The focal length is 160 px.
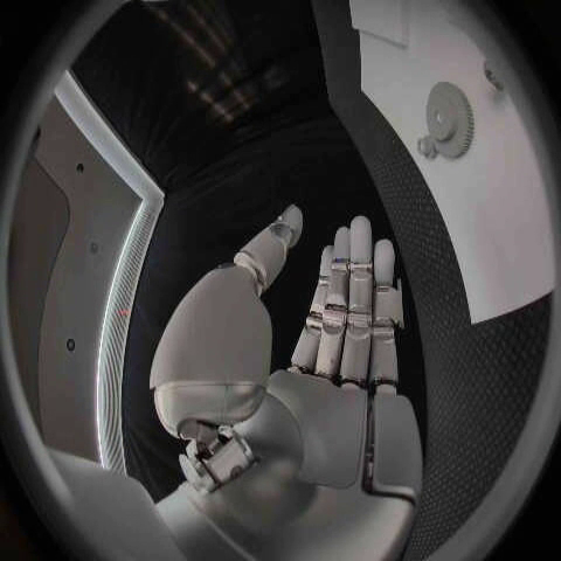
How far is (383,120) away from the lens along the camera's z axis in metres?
0.189

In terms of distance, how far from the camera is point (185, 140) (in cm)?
112.8

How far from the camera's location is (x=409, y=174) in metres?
0.173

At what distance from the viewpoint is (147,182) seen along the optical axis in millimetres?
1489

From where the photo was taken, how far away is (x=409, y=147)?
151 mm

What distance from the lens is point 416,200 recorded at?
0.566 ft

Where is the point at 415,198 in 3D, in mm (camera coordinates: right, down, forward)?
(196, -97, 173)

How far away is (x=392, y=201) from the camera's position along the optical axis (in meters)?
0.249

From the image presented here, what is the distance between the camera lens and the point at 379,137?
226 millimetres

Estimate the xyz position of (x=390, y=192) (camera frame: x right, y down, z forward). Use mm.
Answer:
(208, -136, 245)

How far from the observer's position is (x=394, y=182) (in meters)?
0.223
